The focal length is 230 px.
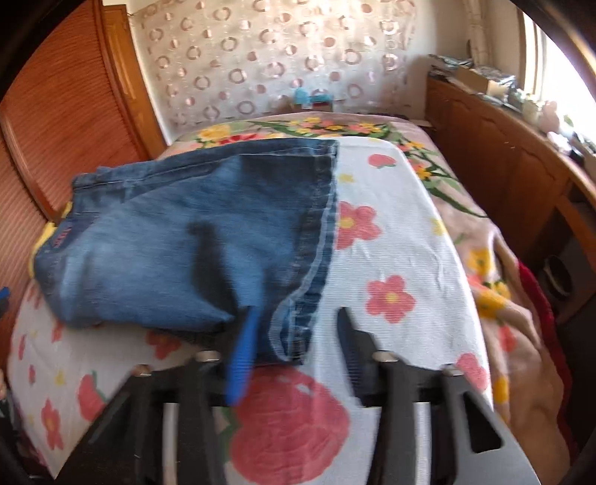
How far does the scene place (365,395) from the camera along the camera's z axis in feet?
0.204

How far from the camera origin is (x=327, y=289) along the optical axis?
150 mm

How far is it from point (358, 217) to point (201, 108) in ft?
6.868

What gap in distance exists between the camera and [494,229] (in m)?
0.472

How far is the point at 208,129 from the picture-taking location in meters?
1.214

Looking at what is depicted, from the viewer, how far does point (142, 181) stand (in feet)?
0.855

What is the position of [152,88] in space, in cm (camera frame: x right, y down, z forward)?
(-131.1, -143.5, 147.1)

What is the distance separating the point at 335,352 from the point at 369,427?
0.162 feet

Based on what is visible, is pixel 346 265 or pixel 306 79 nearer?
pixel 346 265

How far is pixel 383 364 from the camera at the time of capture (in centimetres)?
7.1

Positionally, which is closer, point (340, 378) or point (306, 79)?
point (340, 378)

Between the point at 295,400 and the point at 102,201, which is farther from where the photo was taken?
the point at 102,201

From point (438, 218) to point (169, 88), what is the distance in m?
2.284

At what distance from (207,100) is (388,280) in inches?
83.22

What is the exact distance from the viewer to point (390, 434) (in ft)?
0.135

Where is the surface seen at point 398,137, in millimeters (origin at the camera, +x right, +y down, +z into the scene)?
(446, -470, 897)

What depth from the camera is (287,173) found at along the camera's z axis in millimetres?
216

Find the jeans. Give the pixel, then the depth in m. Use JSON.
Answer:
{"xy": [167, 243], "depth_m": 0.175}
